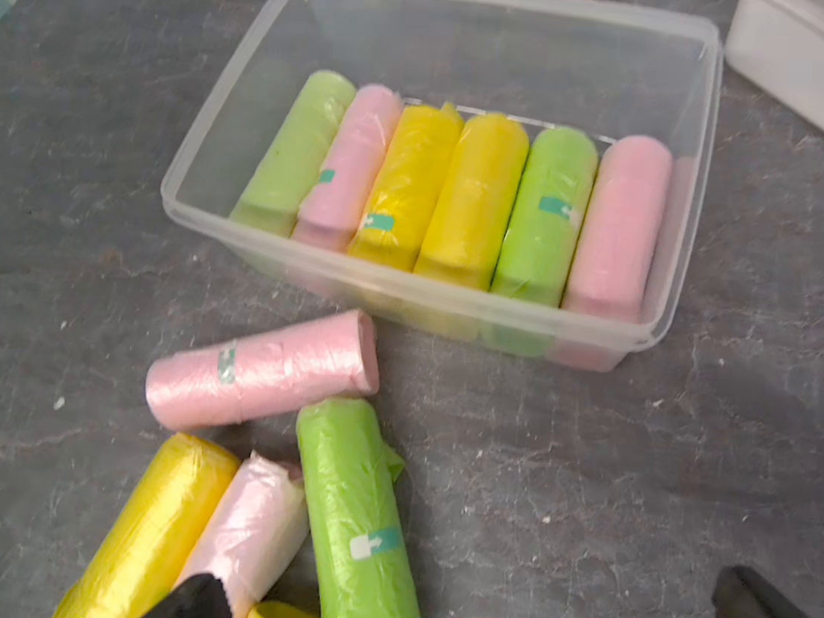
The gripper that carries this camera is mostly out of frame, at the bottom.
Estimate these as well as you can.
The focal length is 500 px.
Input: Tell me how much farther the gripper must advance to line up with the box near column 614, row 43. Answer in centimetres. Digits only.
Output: 30.3
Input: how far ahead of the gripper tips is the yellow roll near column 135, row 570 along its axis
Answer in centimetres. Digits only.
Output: 12.4
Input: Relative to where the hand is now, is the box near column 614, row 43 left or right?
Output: right
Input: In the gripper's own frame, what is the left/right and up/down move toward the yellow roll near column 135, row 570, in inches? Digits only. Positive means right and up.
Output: [-7.1, -5.6]
